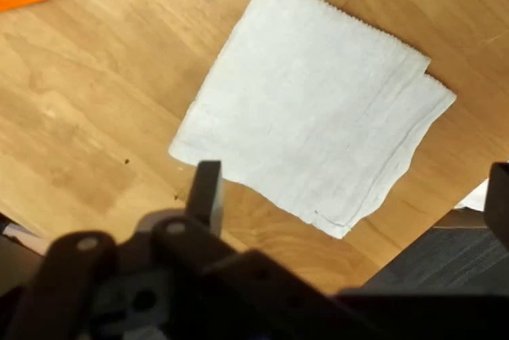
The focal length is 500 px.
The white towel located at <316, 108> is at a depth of 48cm.
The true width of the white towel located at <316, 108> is 22cm.
